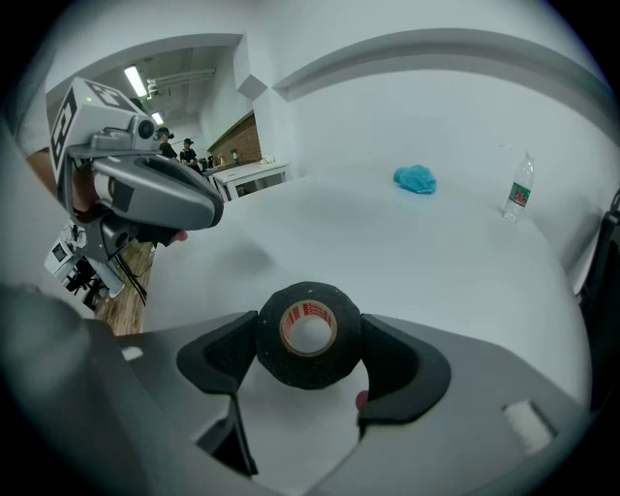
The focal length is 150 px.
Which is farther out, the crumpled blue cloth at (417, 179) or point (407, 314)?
Looks like the crumpled blue cloth at (417, 179).
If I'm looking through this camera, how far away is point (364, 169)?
Depth: 73.3 cm.
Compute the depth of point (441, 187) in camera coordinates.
It's roughly 45.9 cm from the lens.
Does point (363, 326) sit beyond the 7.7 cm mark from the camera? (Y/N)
Y
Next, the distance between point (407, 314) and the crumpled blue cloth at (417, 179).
45.8 cm or so.
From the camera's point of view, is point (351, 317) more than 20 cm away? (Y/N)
N
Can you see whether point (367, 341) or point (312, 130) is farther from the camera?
It's point (312, 130).
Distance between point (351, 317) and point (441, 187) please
My estimate is 68.7 cm.
